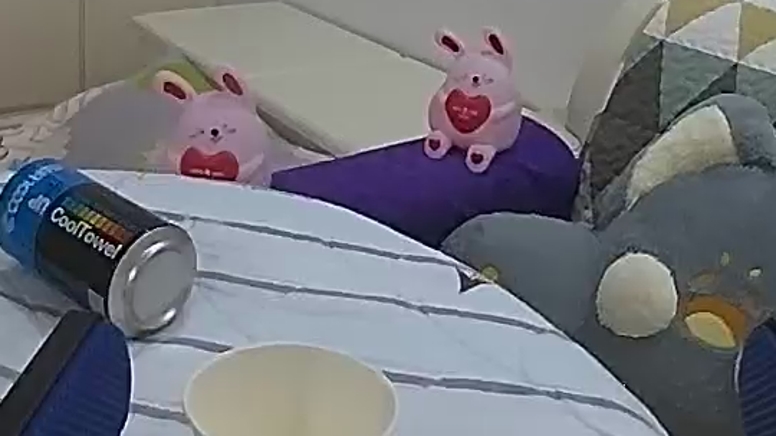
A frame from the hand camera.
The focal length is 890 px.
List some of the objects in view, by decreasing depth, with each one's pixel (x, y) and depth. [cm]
pink rabbit toy: [476, 111], 106.7 cm
pink rabbit toy: [219, 133], 84.0 cm

